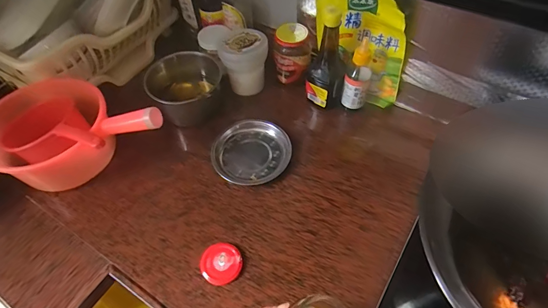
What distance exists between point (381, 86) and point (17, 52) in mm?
714

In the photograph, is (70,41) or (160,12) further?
(160,12)

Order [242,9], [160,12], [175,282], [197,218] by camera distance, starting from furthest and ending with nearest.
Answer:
[160,12]
[242,9]
[197,218]
[175,282]

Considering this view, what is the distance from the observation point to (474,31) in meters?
0.774

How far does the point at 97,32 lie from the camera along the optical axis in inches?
26.89

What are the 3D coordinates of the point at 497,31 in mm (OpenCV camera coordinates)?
(480, -264, 726)

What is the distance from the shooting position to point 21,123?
2.067 ft

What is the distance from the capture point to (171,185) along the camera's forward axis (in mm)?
622

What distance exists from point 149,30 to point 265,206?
0.533 meters

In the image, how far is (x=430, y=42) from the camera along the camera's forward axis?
0.861 m

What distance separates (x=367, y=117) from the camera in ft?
2.412

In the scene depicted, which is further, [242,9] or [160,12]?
[160,12]

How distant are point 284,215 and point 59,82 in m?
0.486

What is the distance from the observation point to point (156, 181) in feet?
2.056

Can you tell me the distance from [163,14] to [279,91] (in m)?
0.359

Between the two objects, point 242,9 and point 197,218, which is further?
point 242,9

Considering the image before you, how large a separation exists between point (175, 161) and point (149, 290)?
23.6 cm

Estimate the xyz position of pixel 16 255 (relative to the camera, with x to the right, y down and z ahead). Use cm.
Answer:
(-42.6, 16.8, 55.9)

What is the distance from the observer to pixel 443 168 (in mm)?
558

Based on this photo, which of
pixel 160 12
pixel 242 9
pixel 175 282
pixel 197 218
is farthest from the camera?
pixel 160 12

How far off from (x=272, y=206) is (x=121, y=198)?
0.892 ft

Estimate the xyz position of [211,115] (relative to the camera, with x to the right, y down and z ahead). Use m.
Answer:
(-0.139, -0.087, 0.755)

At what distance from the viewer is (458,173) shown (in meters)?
0.545
